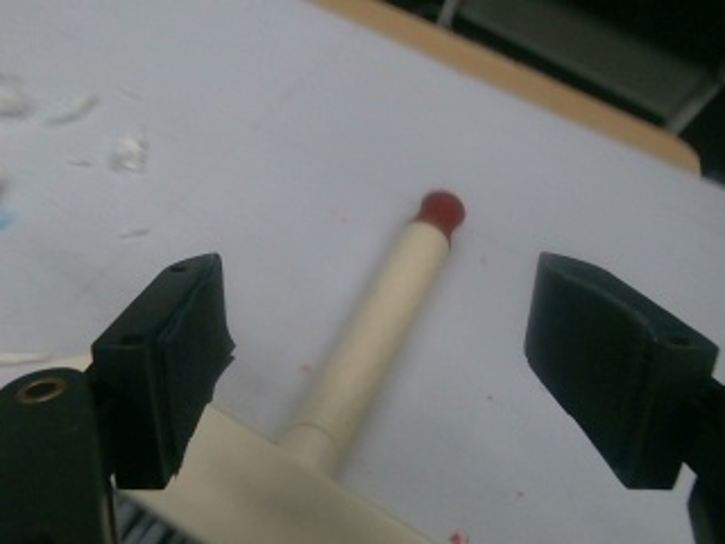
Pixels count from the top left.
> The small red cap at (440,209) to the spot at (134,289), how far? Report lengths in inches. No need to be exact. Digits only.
6
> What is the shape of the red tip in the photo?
The red tip is rounded, like a small knob.
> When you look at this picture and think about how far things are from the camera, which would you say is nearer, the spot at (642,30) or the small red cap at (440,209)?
small red cap at (440,209)
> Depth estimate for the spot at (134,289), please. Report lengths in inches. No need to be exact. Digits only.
7
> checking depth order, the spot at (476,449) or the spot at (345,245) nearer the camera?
spot at (476,449)
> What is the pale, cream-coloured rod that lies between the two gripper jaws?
It appears to be the handle of a tool or brush.
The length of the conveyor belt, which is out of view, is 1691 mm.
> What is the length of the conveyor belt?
The length of the conveyor belt is 1691 mm.
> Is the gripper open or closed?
The gripper is open.
